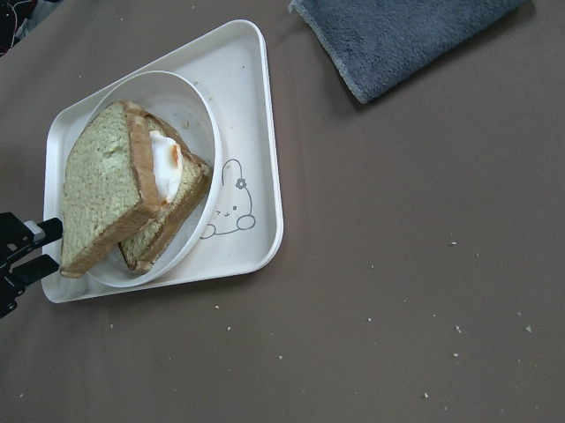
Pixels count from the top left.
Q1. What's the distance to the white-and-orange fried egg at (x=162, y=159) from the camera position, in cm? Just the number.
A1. 34.2

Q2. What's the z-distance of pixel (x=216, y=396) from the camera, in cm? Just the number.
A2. 32.0

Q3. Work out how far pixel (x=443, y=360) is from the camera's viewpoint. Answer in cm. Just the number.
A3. 24.2

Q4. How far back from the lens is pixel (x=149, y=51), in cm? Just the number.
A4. 43.3

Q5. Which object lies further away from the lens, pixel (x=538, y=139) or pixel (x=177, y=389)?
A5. pixel (x=177, y=389)

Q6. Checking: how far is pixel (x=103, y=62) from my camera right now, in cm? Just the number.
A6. 47.4

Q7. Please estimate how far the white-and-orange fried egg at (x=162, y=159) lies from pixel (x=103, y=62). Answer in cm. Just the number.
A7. 21.4

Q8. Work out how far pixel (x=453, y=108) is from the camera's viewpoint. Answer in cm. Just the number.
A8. 26.3

